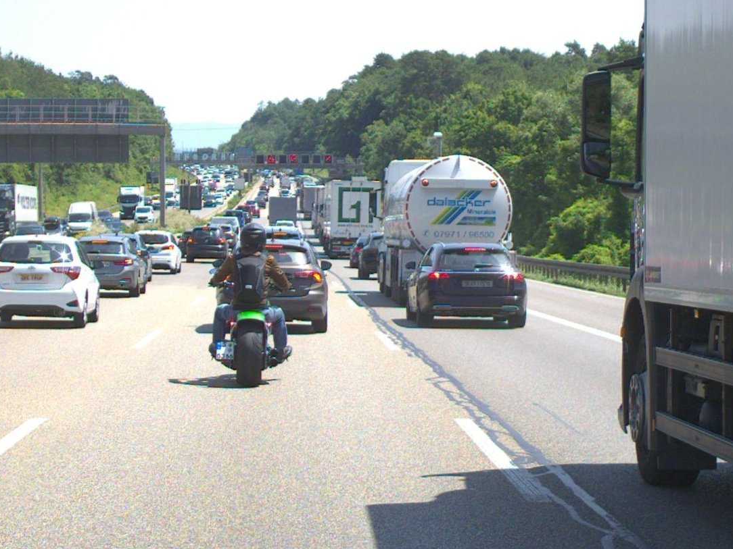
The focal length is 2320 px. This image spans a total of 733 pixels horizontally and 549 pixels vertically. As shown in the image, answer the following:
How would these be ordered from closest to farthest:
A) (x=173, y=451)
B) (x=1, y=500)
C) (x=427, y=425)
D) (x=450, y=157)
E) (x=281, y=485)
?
(x=1, y=500) < (x=281, y=485) < (x=173, y=451) < (x=427, y=425) < (x=450, y=157)

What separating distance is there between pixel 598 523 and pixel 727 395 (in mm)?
970

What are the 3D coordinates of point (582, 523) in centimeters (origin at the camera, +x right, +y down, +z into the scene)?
(116, 133, 1249)

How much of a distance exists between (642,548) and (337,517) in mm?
1999

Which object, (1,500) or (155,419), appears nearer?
(1,500)

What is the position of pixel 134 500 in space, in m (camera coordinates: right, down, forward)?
(-1.33, 1.29, 13.23)

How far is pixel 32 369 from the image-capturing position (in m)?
25.3

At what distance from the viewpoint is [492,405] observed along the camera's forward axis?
20820mm

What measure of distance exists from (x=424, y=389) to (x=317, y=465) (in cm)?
781

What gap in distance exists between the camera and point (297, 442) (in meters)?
17.0

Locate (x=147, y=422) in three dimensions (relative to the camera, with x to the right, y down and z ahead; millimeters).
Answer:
(-1758, 1185, 18613)

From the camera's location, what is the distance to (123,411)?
64.0 ft

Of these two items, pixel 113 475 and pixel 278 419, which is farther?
pixel 278 419

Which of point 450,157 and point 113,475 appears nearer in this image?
point 113,475

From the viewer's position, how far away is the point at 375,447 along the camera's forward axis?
16594 mm

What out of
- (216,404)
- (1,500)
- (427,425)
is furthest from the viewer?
(216,404)

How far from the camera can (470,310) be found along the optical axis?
3995 centimetres

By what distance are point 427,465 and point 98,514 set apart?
133 inches

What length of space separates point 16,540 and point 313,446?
17.7 feet

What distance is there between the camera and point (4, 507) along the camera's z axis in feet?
42.3

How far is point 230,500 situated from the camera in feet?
43.3

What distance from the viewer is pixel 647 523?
41.0 ft

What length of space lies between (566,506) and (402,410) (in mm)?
7032
